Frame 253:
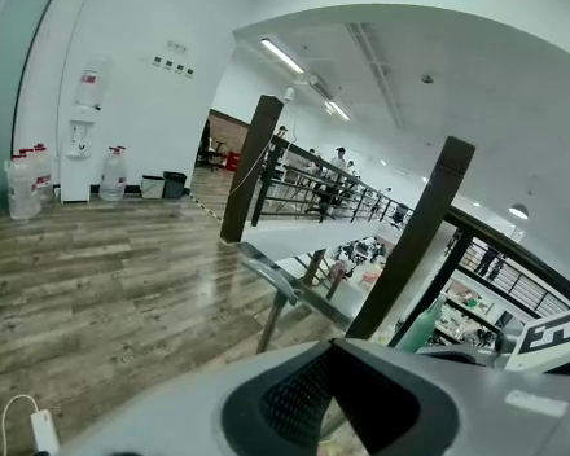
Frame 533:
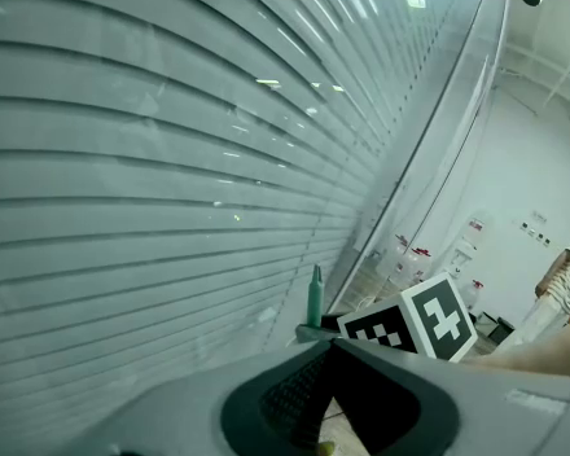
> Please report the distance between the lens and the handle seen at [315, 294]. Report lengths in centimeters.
25
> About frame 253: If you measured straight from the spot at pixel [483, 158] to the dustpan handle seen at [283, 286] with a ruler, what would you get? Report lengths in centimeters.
677
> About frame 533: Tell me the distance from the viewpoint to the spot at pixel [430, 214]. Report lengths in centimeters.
212
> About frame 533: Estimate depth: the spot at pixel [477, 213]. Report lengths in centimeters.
174
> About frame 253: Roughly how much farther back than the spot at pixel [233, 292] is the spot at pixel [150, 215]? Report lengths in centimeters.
58
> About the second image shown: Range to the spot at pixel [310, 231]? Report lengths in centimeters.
27
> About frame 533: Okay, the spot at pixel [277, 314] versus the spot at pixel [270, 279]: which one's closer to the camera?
spot at pixel [270, 279]
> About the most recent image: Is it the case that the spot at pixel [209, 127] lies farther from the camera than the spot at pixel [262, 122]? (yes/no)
No.
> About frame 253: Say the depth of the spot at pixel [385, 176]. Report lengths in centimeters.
550
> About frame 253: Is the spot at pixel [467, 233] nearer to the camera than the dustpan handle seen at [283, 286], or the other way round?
dustpan handle seen at [283, 286]
